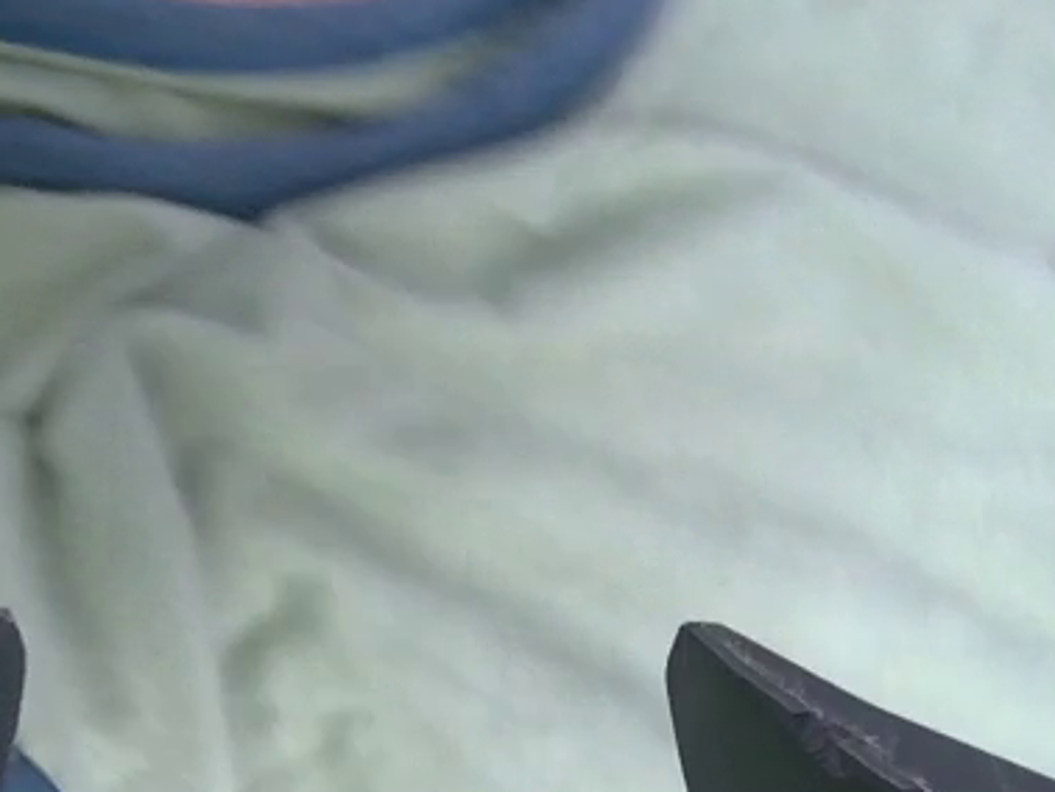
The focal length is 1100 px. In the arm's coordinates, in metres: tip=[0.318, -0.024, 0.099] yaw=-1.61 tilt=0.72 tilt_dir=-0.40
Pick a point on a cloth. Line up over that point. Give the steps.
Cloth: at (361, 361)
Where the gripper would land: (233, 508)
Offset right in the image: about 0.027 m
Offset up in the image: about 0.030 m
Image right, in the arm's axes = (cos(yaw), sin(yaw)) = (cos(-1.61), sin(-1.61)) = (-0.039, -0.999)
Image up, in the arm's axes = (-sin(yaw), cos(yaw)) = (0.999, -0.039)
Move = offset right * image right + offset up * image up = 0.027 * (-0.039, -0.999) + 0.030 * (0.999, -0.039) = (0.029, -0.028) m
Target = tip + move = (0.318, -0.024) + (0.029, -0.028) = (0.347, -0.052) m
Distance to move = sqrt(0.029^2 + (-0.028)^2) = 0.040 m
Lined up to begin with (within 0.02 m)? 0.040 >= 0.02, so no
